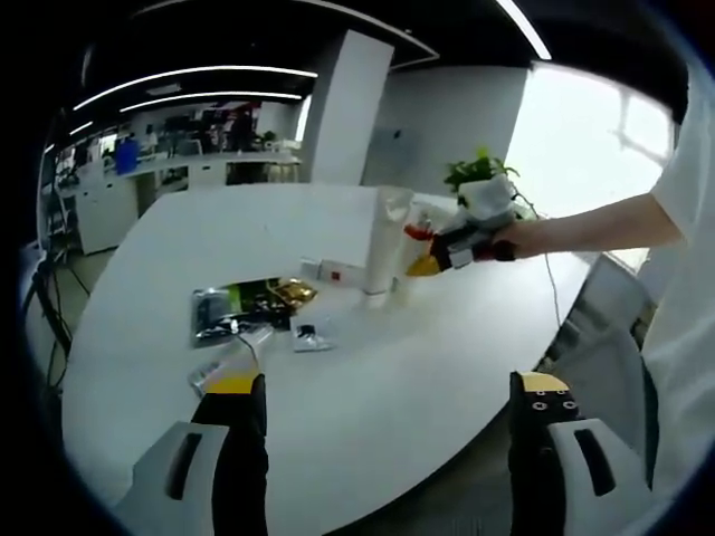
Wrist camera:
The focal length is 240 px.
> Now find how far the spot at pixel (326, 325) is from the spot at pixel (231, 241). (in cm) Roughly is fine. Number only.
33
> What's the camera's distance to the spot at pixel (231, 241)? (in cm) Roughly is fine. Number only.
45
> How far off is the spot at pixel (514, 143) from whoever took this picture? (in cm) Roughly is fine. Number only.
187
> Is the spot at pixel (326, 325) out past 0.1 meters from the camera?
Yep
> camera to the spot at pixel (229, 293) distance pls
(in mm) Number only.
310
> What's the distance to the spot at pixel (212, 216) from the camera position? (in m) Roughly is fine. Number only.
0.55
